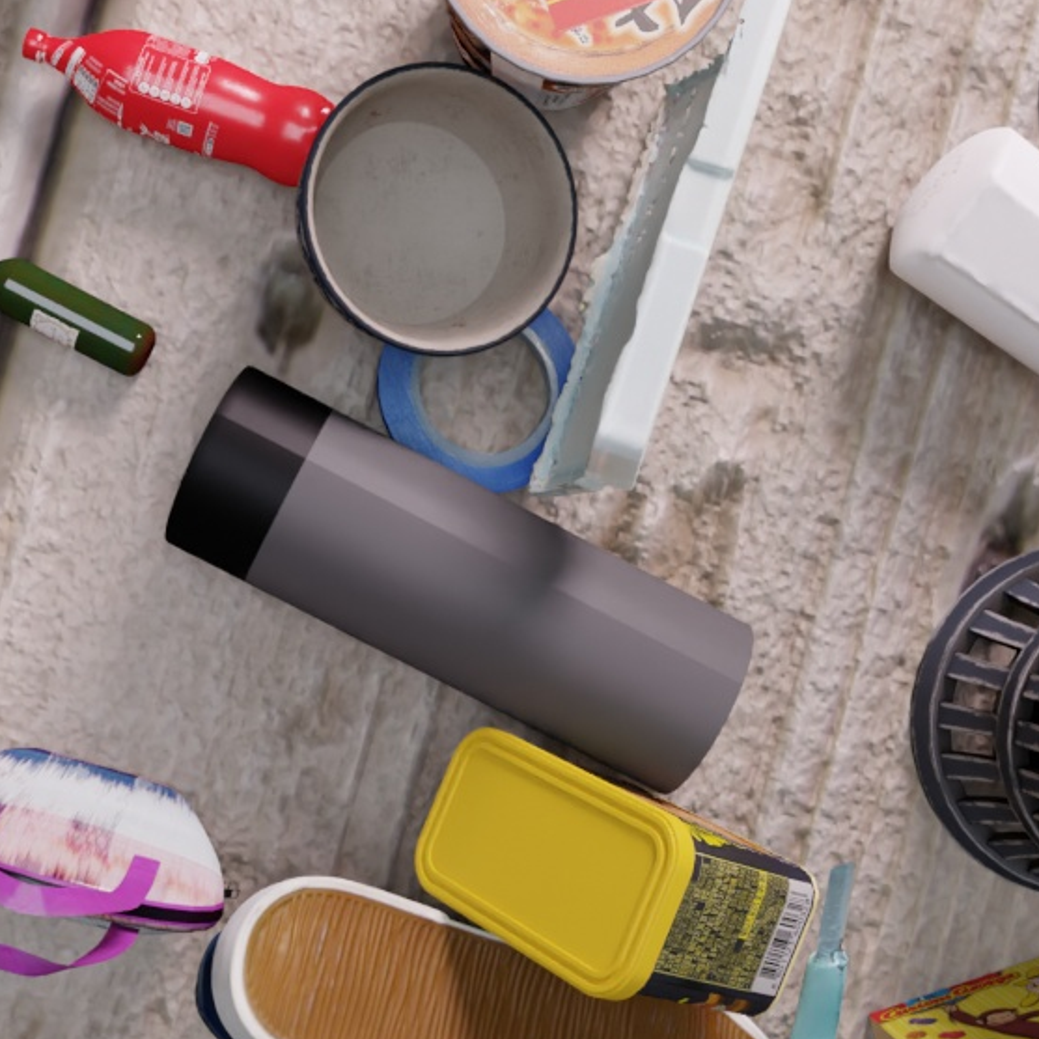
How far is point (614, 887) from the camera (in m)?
0.662
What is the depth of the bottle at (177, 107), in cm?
72.9
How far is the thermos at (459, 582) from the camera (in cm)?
72.5
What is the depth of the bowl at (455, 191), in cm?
70.7
